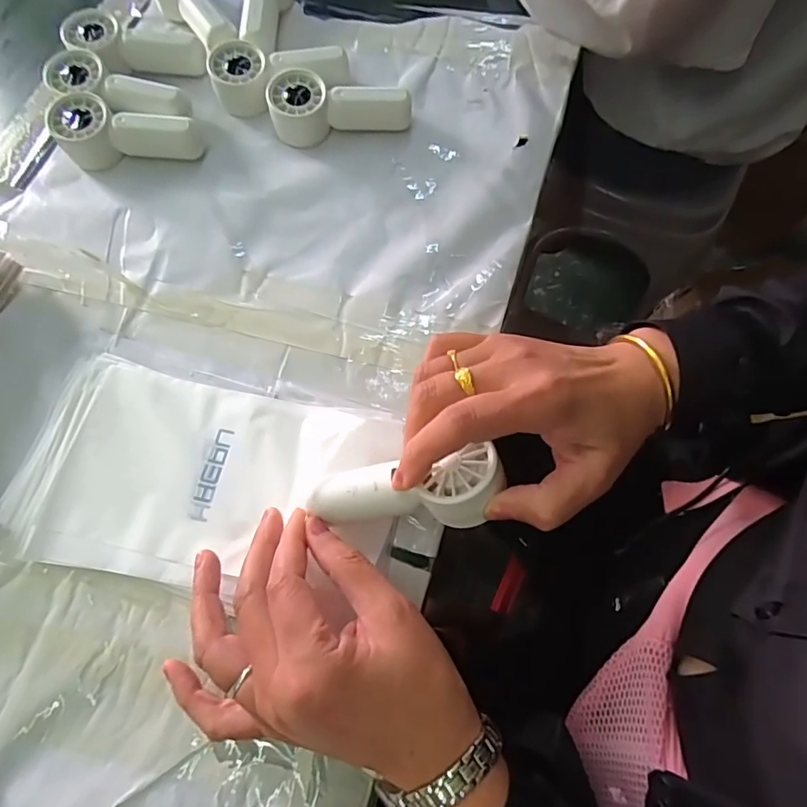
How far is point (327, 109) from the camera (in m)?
0.401
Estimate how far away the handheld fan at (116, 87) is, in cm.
42.5
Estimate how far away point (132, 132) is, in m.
0.395
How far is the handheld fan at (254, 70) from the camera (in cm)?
42.8
